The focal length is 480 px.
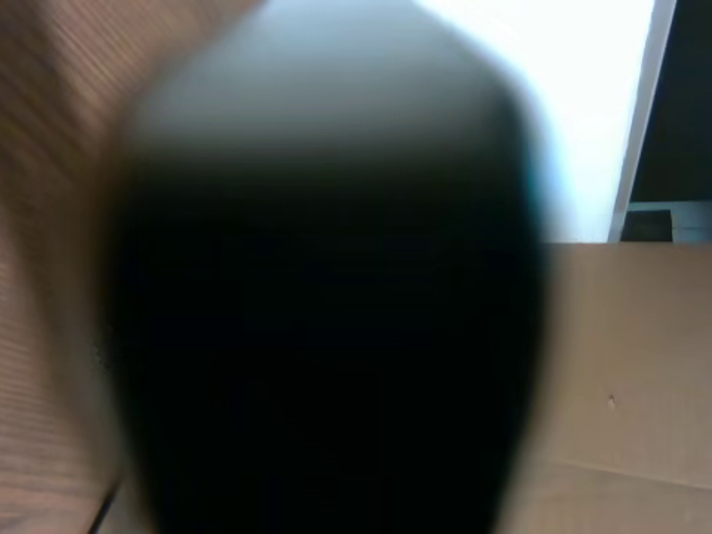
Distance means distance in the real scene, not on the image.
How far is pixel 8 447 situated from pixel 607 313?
901 mm

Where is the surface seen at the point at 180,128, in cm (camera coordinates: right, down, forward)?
(-13.3, -10.5, 36.0)

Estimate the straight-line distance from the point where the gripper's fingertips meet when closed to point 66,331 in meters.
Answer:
0.267

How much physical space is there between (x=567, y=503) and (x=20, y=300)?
830 mm

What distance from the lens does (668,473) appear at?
0.755 meters

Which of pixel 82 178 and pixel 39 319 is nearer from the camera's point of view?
pixel 39 319

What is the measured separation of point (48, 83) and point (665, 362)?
3.040 ft

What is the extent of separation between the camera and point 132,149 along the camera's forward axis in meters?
0.336

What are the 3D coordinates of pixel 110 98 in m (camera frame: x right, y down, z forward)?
(-0.164, -0.113, 0.316)

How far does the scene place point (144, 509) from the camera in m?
0.344

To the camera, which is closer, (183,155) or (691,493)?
(183,155)

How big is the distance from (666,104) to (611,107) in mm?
71

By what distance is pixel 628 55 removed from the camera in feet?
1.807

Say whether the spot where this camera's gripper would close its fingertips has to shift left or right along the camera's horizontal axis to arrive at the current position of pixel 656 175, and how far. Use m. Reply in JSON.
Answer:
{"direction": "right", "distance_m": 0.476}

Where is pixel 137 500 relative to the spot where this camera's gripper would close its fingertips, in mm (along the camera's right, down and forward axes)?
(-155, 135, 247)

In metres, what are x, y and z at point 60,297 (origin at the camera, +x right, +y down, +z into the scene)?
(-0.182, 0.019, 0.289)

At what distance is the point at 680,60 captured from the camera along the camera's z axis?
0.559m

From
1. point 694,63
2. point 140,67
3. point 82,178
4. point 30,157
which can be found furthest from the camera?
point 694,63

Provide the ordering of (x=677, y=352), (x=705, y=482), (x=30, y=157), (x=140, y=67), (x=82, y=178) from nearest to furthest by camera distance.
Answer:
1. (x=30, y=157)
2. (x=82, y=178)
3. (x=140, y=67)
4. (x=705, y=482)
5. (x=677, y=352)

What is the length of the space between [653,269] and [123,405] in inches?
35.54

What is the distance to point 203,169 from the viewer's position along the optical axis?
357mm

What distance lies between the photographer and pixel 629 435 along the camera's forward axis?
0.794m

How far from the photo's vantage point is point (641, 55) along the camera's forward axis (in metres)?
0.549

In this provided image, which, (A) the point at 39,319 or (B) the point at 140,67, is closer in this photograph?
(A) the point at 39,319

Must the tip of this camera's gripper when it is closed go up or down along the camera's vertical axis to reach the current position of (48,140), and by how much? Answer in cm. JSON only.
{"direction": "up", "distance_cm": 10.9}

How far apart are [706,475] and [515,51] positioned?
68.7 centimetres

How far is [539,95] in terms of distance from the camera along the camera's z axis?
621mm
